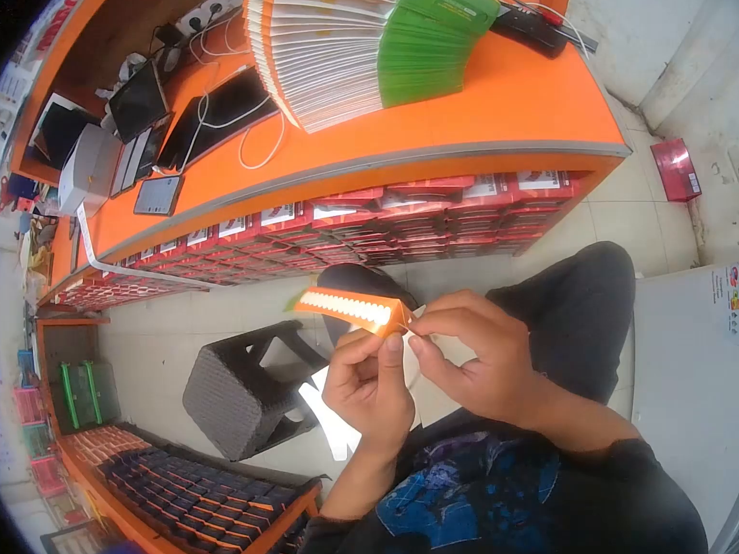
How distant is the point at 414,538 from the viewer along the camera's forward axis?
215mm

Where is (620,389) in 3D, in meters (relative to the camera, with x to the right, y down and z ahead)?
(0.954, 0.431, 0.764)

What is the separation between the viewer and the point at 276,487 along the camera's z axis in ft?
3.267

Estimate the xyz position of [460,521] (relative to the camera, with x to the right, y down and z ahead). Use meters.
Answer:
(0.084, 0.249, 0.212)

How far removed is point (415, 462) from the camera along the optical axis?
15.28 inches

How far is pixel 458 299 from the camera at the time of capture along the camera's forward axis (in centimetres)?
23.9

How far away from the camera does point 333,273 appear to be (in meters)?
0.668

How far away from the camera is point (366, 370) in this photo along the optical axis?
29.2 centimetres

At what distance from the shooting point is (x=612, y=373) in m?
0.376

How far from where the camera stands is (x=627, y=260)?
0.445 meters

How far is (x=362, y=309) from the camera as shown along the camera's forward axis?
25.9 cm

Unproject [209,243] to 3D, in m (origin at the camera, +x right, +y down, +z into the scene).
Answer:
(-0.362, -0.078, 0.592)
